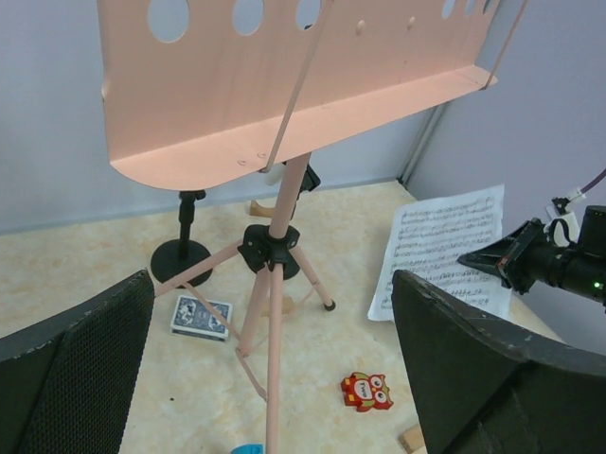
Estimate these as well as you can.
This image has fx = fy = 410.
point (378, 183) z-depth: 110.0 cm.
point (212, 299) observed depth: 68.7 cm.
viewer distance to point (238, 401): 57.0 cm.
lens-to-point (566, 258) distance: 57.3 cm.
estimated depth of point (135, 288): 12.4 cm.
